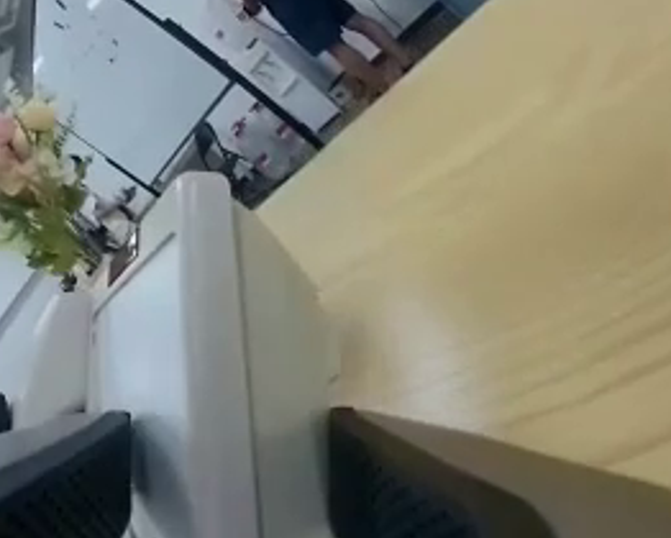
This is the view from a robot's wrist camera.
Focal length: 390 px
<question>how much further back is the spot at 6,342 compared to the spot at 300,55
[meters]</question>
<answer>Something like 1.30 metres.</answer>
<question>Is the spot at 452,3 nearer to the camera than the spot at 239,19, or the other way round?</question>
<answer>The spot at 452,3 sits closer.</answer>
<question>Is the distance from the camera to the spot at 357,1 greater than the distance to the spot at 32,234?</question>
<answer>Yes.</answer>
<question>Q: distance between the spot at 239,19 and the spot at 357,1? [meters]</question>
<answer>About 0.87 metres, straight-line.</answer>
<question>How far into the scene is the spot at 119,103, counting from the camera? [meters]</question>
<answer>Close to 1.50 metres.</answer>
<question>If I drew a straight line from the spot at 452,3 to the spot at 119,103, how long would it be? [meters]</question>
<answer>Estimated: 1.58 metres.</answer>
